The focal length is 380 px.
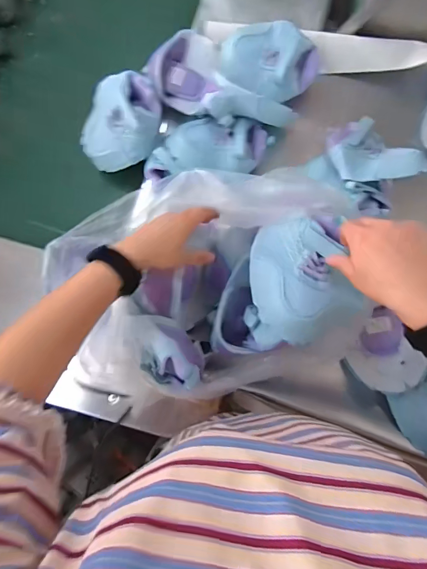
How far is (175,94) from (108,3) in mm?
386

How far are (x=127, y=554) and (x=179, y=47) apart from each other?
753 millimetres

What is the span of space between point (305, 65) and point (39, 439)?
2.238 feet

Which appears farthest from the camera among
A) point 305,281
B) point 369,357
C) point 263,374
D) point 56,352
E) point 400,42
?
point 400,42

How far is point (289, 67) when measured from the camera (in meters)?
0.633

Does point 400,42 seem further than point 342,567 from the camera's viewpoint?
Yes

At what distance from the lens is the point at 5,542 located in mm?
227

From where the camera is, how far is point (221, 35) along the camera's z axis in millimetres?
678

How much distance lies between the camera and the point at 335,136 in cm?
60.1

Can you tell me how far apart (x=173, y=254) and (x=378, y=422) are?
42.2 centimetres

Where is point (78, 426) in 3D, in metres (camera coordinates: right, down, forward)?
(-0.347, 0.364, 0.967)

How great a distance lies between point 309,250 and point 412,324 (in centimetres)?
15.2

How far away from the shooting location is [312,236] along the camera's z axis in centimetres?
44.3

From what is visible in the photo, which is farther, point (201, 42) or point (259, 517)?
point (201, 42)

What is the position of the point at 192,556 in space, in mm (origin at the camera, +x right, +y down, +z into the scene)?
(-12, 153, 212)

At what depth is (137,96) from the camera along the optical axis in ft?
2.098

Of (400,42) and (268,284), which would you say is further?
(400,42)

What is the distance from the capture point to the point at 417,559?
0.205 metres

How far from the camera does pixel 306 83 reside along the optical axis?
662 mm

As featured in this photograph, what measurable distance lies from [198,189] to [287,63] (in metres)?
0.275

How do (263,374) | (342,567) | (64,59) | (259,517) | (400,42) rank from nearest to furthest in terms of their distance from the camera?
(342,567) → (259,517) → (263,374) → (400,42) → (64,59)

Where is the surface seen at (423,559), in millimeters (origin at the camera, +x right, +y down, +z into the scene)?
(114, 149, 204)

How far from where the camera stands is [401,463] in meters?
0.274
